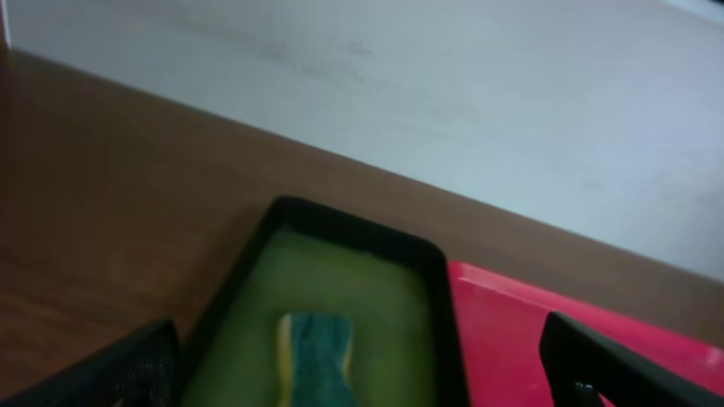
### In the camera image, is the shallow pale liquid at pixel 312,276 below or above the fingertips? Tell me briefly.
In the camera image, the shallow pale liquid at pixel 312,276 is above the fingertips.

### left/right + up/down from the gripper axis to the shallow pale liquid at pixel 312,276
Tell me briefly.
The gripper should go 4.9 centimetres left and 14.6 centimetres down.

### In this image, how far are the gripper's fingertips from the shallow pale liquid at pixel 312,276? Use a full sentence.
Distance from the claw tips to the shallow pale liquid at pixel 312,276 is estimated at 26.5 centimetres.

